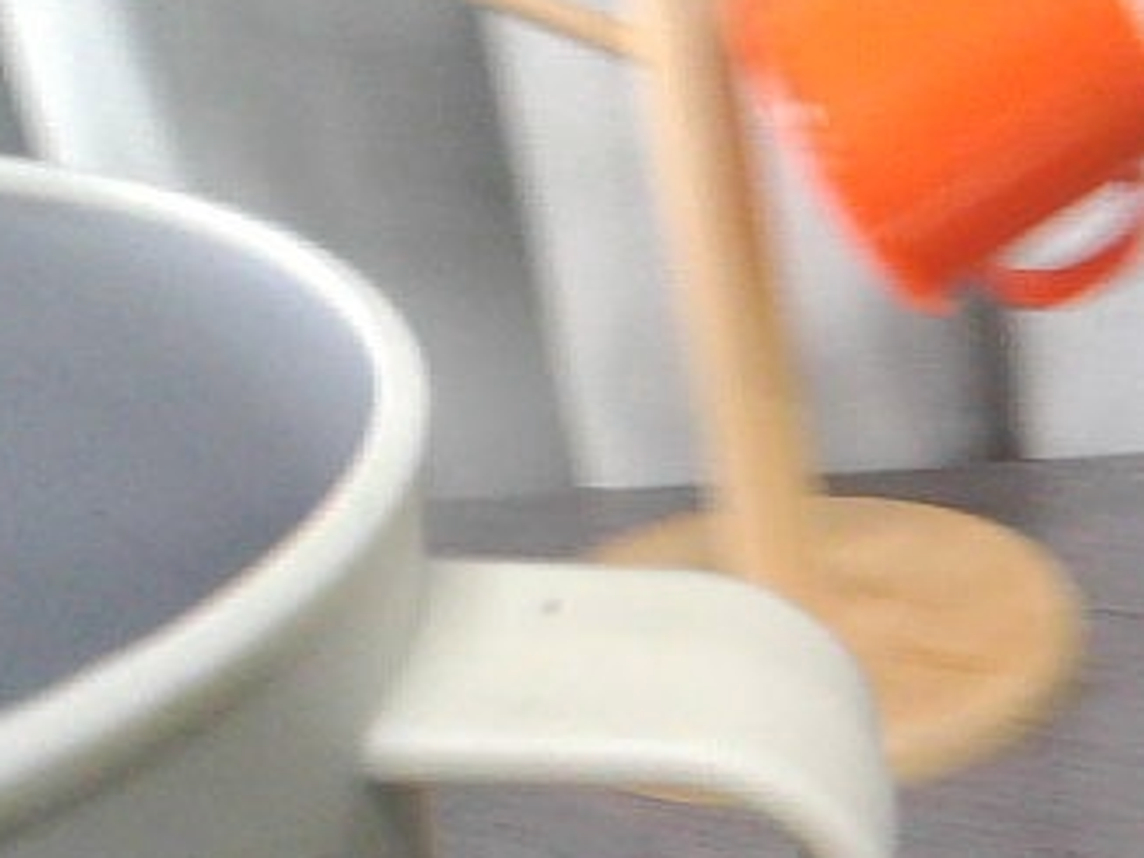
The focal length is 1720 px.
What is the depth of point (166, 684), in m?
0.066
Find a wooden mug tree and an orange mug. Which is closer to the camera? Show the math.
Wooden mug tree: pixel (960, 618), depth ≈ 39.2 cm
Orange mug: pixel (967, 68), depth ≈ 31.5 cm
Depths: 31.5 < 39.2
Closer to the camera: orange mug
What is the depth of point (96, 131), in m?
0.477
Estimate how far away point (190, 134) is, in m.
0.481
